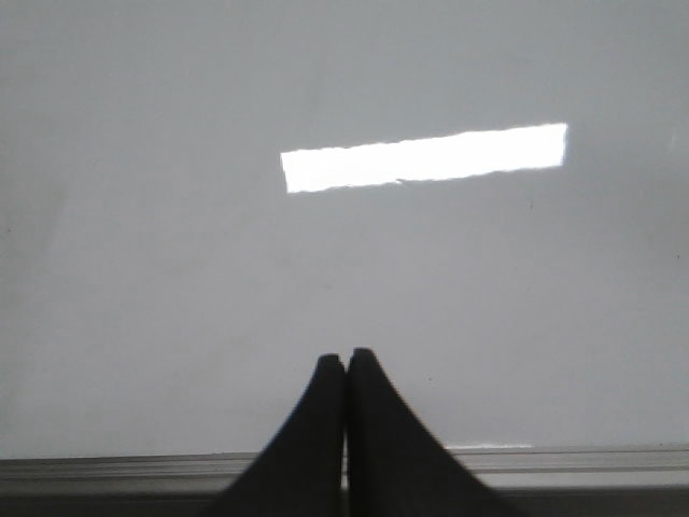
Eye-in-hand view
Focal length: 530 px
Relative to the camera, the surface at (101, 168) sits at a depth of 337 millimeters.
The surface at (251, 394) and the surface at (459, 95) differ in depth, and the closer of them is the surface at (251, 394).
Between the surface at (630, 489) and the surface at (123, 208), the one that lies farther from the camera is the surface at (123, 208).
Between the surface at (459, 95) and the surface at (123, 208), the distance is 218 millimeters.
The camera is separated from the surface at (448, 131) by 319 millimeters.
Relative to the camera, the surface at (100, 437) sits at a depth of 283 millimeters.
